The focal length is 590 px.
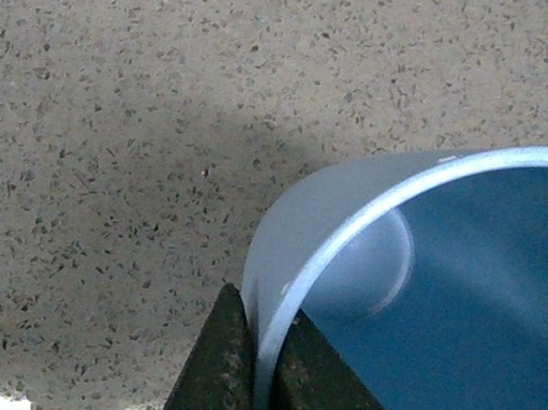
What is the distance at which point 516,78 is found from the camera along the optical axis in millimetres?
256

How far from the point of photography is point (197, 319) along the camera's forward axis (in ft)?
0.638

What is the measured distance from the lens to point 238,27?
21.4 centimetres

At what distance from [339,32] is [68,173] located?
11.6 centimetres

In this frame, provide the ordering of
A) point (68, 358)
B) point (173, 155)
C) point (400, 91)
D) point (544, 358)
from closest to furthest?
1. point (544, 358)
2. point (68, 358)
3. point (173, 155)
4. point (400, 91)

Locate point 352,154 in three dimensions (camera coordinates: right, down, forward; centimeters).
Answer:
(2.9, -1.9, 22.4)

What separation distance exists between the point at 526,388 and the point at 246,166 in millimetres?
110

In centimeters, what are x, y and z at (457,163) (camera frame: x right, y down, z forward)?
(2.4, -0.6, 8.1)

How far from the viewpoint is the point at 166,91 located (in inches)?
7.91

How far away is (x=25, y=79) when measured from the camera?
184mm

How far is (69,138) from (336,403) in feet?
0.471

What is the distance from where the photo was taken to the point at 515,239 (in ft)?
0.467

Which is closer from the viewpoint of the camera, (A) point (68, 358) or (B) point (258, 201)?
(A) point (68, 358)

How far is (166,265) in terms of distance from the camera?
193 millimetres

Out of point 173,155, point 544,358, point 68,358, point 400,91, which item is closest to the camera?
point 544,358

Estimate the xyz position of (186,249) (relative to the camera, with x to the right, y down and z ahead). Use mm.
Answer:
(-30, 15, 196)

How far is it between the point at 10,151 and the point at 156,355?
0.081 m

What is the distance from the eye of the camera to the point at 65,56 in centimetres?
19.0

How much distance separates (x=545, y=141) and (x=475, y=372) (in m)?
0.141

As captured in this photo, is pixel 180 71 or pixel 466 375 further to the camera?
pixel 180 71

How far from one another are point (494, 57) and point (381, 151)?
0.225 feet

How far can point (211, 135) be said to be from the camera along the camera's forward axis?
20.5cm

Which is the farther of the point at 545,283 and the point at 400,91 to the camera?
the point at 400,91
